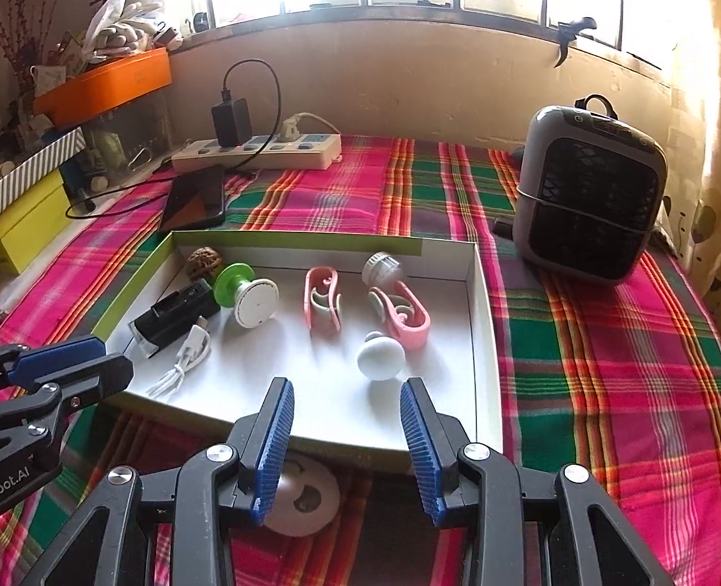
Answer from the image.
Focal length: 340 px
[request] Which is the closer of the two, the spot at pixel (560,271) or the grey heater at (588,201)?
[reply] grey heater at (588,201)
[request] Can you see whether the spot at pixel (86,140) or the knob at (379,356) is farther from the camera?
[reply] spot at pixel (86,140)
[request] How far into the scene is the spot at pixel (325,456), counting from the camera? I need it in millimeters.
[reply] 139
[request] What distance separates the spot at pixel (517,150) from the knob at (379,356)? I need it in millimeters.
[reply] 408
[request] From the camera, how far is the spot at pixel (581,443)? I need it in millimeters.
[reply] 150
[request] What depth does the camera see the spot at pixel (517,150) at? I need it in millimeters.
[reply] 426
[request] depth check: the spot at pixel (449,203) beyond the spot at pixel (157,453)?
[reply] yes
